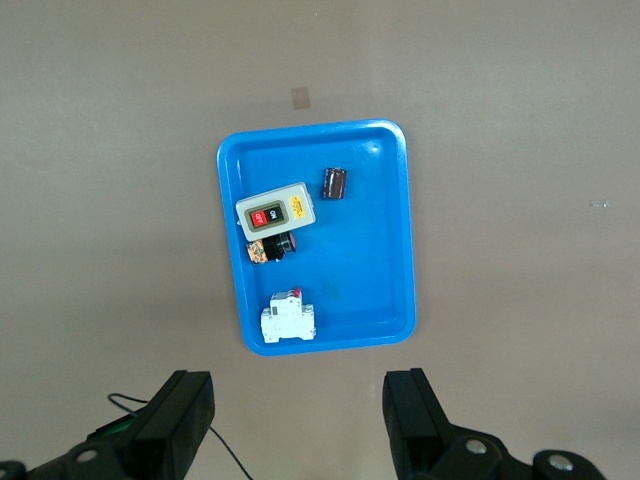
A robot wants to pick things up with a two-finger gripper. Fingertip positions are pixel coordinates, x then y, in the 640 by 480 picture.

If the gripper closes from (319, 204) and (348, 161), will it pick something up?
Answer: No

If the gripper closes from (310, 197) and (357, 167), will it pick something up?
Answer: No

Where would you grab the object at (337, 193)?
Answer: [[317, 181], [351, 184]]

